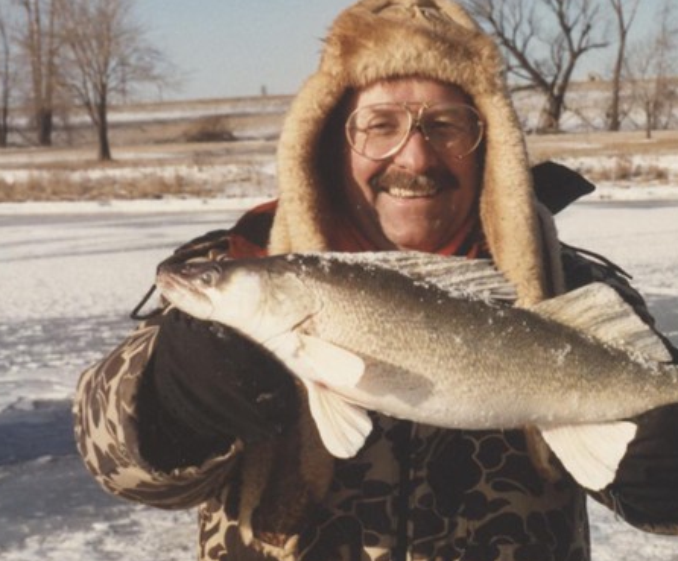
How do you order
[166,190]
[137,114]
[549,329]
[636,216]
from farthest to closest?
[137,114] → [166,190] → [636,216] → [549,329]

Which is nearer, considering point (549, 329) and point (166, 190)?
point (549, 329)

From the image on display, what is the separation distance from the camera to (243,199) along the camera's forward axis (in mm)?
18228

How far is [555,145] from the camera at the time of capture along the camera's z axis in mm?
24379

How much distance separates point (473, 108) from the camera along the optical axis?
2.02 metres

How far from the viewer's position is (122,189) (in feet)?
64.9

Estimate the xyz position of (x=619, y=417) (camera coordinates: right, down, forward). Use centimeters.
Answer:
(41, 20, 171)

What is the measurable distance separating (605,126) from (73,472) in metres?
24.6

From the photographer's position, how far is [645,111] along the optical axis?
2851 cm

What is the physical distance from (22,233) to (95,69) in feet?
36.3

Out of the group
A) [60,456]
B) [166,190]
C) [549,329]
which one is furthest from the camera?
[166,190]

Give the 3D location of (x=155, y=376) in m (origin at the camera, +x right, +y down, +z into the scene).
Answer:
(-0.27, 0.14, 1.76)

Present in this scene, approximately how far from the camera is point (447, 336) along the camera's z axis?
1590 millimetres

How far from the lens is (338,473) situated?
1.91m

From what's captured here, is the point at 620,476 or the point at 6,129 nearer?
the point at 620,476

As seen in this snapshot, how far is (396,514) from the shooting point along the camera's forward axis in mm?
1863

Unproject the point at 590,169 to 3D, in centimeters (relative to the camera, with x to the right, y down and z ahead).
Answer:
(438, -193, 2014)

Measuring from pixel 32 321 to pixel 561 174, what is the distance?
653 cm

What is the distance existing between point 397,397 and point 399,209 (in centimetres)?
48

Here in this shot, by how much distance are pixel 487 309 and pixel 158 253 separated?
10341 mm

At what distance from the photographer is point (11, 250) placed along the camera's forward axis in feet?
40.9

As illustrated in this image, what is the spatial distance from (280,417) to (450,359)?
0.87 feet

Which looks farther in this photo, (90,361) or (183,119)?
(183,119)
